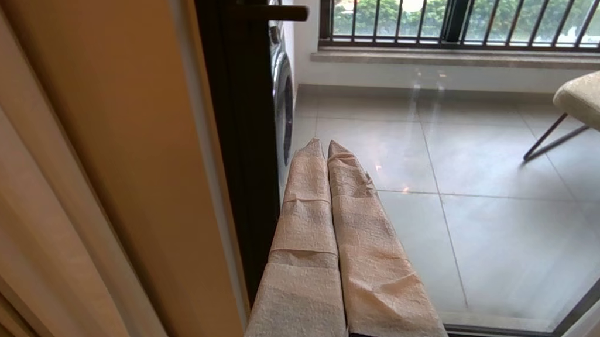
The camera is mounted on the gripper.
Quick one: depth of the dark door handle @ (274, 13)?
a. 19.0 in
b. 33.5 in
a
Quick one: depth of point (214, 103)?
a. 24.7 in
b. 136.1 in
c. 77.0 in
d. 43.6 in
a
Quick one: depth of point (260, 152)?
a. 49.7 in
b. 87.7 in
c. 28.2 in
c
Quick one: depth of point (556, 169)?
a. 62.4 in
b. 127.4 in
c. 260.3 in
a
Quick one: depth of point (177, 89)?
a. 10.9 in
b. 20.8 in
b
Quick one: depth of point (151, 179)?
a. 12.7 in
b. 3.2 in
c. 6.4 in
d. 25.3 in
d
